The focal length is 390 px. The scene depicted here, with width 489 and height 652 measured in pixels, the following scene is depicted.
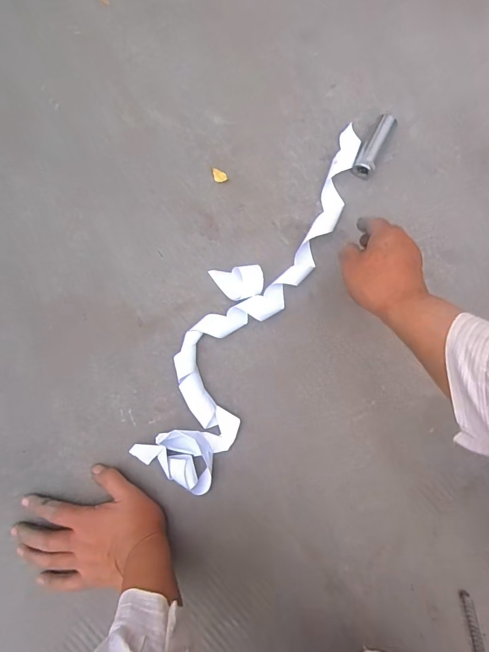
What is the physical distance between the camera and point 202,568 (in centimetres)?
44.8

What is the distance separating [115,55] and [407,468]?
25.40 inches

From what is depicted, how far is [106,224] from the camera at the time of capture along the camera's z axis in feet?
1.625

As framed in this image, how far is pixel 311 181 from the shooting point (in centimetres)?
50.6

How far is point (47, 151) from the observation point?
49.4 cm

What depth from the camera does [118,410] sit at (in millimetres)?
461

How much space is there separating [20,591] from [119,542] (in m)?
0.143

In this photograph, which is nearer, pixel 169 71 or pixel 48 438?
pixel 48 438

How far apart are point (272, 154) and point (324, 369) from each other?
0.928 ft

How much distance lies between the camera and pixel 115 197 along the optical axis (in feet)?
1.632

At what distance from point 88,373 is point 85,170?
25.7 centimetres

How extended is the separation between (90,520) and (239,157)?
1.514ft

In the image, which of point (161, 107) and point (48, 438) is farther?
point (161, 107)

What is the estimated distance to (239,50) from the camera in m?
0.526

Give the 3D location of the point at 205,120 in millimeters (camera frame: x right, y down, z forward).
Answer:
(-51, -266, 507)

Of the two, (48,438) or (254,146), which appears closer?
(48,438)

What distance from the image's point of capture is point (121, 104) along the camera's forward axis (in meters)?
0.507

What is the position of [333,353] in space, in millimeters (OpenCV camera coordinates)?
(110, 34, 484)

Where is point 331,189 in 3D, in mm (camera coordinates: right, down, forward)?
(112, -176, 504)

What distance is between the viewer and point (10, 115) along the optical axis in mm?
495

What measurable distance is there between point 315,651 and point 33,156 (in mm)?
675
